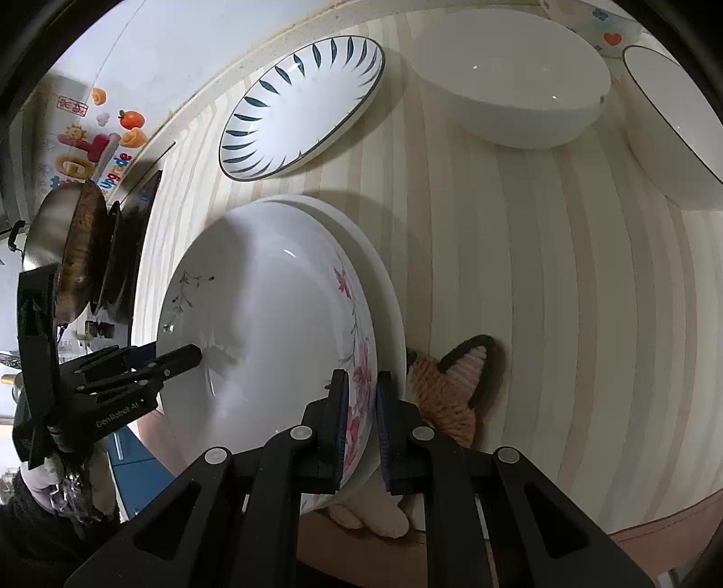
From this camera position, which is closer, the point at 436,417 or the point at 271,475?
the point at 271,475

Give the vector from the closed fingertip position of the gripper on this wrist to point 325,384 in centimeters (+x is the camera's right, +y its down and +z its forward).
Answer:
(-2.1, 0.8, 2.6)

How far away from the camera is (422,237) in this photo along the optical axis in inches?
5.97

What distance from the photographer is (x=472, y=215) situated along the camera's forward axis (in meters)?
0.139

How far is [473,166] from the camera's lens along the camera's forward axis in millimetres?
140

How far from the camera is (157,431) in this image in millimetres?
292

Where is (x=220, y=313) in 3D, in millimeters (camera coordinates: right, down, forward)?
(-106, 5, 196)

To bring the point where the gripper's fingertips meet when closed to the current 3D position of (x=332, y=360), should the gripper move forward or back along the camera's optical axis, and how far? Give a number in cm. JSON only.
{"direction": "forward", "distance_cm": 2.5}

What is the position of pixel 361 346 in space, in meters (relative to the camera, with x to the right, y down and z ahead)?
(0.001, 0.016, 0.111)

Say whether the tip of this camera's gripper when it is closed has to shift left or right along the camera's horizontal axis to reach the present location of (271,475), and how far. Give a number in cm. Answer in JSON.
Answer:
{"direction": "left", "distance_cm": 2.2}

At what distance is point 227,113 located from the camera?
283mm

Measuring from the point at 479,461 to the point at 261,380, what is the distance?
0.148 metres

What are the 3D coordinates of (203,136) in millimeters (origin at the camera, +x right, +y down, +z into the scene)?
(-228, -248, 307)

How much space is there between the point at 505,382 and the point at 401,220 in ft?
0.350

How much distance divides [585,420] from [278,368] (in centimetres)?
18.4

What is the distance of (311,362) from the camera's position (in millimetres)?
161

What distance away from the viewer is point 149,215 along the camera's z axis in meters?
0.373

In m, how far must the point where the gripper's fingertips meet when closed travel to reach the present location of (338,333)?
0.036

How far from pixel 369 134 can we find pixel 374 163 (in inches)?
1.12

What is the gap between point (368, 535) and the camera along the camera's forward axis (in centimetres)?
14.5

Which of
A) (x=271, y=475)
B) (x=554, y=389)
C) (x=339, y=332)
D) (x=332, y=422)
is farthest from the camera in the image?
(x=339, y=332)

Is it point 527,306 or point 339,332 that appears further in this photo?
point 339,332

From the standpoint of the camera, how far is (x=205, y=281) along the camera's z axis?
193 mm

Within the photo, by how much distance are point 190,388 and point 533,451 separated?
0.783ft

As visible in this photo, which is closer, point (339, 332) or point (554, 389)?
point (554, 389)

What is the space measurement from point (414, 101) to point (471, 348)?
17.3cm

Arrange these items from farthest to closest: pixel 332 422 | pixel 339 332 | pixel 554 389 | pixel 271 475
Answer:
pixel 339 332 > pixel 554 389 > pixel 332 422 > pixel 271 475
